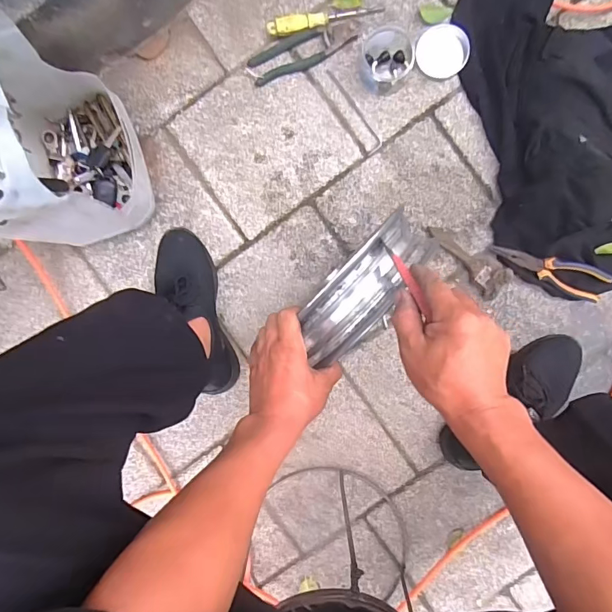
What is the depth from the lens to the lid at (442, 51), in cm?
71.5
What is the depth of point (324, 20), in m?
0.710
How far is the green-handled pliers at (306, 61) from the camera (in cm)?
73.4
